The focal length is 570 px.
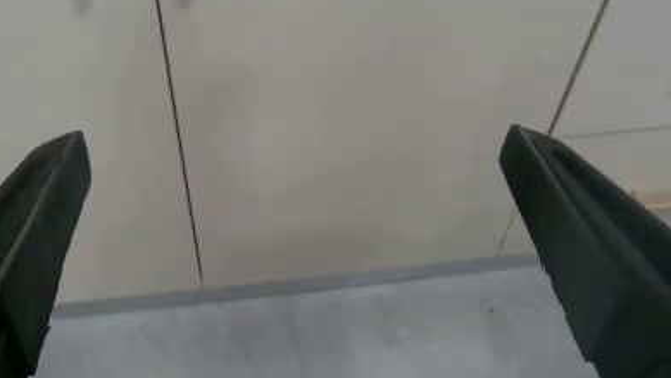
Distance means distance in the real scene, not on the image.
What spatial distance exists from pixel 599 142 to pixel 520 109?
13.1 cm

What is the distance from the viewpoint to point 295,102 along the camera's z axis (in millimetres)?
535

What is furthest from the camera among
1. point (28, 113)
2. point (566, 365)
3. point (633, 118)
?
point (566, 365)

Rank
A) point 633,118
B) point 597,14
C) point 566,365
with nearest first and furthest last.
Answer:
point 597,14
point 633,118
point 566,365

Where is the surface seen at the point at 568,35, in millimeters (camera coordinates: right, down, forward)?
(216, -144, 561)

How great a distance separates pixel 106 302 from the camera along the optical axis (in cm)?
77.5

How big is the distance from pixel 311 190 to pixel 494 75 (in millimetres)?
219

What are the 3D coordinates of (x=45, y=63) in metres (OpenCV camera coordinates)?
(-0.241, -0.105, 0.441)

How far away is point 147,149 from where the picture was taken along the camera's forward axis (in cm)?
53.0

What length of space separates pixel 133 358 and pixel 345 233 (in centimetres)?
33.9

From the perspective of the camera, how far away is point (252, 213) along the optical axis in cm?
63.1

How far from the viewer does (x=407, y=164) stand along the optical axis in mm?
635

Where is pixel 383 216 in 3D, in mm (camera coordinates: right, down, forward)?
(55, 33, 692)

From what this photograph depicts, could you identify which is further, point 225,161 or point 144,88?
point 225,161

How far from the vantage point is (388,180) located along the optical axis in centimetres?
64.6

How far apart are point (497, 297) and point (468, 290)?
0.043 metres

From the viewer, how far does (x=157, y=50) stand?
18.09 inches

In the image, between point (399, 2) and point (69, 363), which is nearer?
point (399, 2)

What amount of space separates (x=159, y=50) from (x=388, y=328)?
526mm

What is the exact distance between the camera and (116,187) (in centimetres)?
55.5

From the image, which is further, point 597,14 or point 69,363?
point 69,363

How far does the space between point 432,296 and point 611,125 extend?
34.3 cm

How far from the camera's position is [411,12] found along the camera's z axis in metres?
0.498
